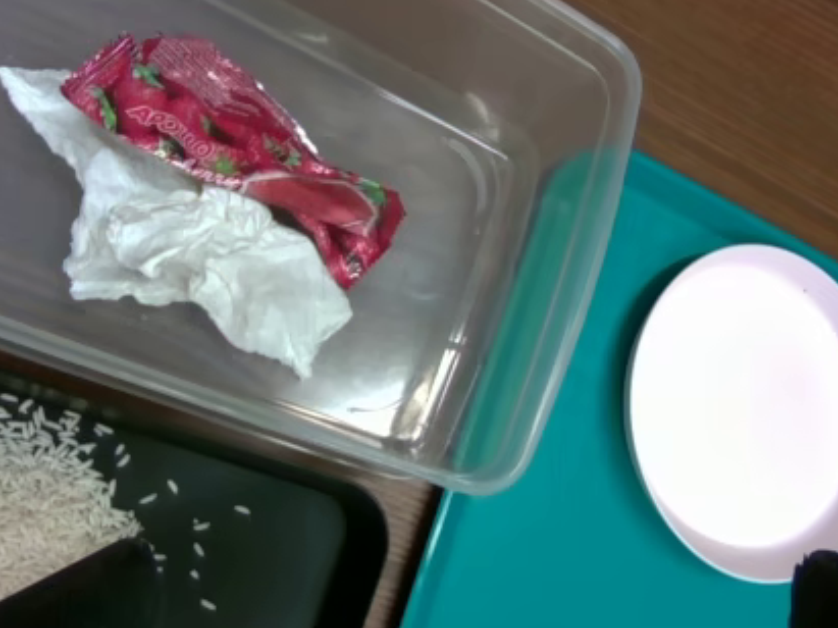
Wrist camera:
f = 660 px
In the wrist camera image, pointing straight at the red wrapper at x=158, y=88 requires the gripper to move up.
The white napkin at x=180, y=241 is located 21.1 centimetres from the end effector's fingertips.
The off-center distance of the shallow black rectangular plastic tray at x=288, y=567 from the gripper centerline is 8.3 centimetres to the left.
Along where the gripper points, the separation between its tips and the shallow black rectangular plastic tray is 14.7 centimetres.
The sideways correction needed to align the end effector with the red wrapper is 12.2 centimetres to the left.
